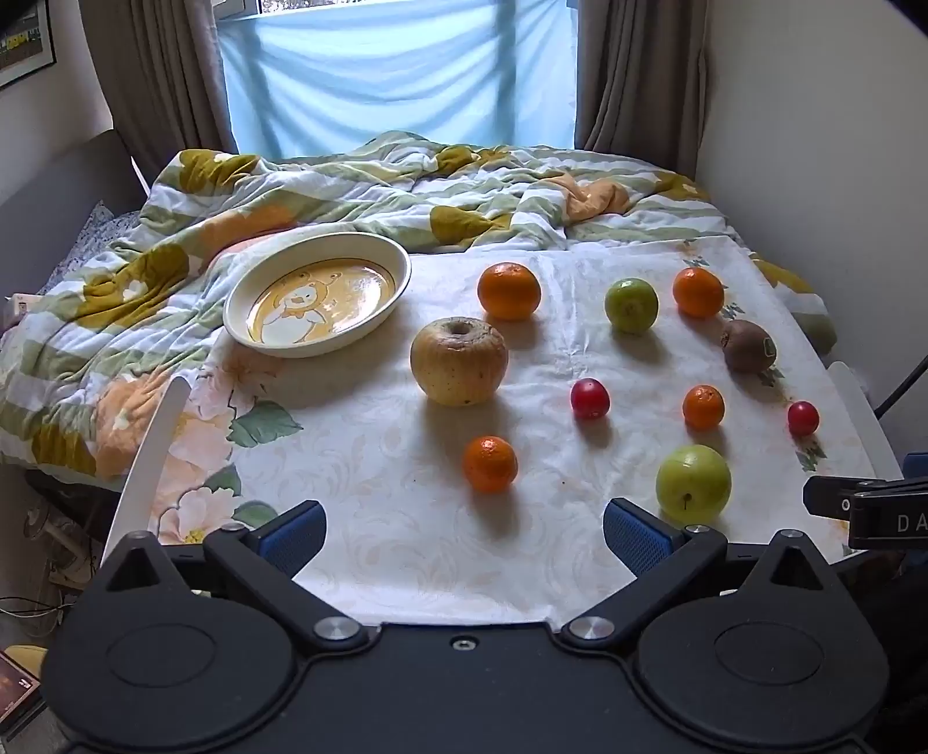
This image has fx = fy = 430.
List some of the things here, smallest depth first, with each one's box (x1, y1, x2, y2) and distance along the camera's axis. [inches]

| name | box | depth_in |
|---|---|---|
| green apple | [656, 445, 731, 524] | 9.6 |
| yellow red apple | [410, 317, 508, 406] | 11.4 |
| red cherry tomato | [788, 401, 820, 437] | 11.7 |
| red cherry tomato | [571, 378, 610, 419] | 12.3 |
| brown kiwi | [721, 320, 777, 374] | 13.2 |
| green apple | [604, 278, 658, 335] | 14.2 |
| white yellow bowl | [223, 233, 411, 358] | 15.9 |
| blue window cloth | [218, 0, 577, 160] | 45.7 |

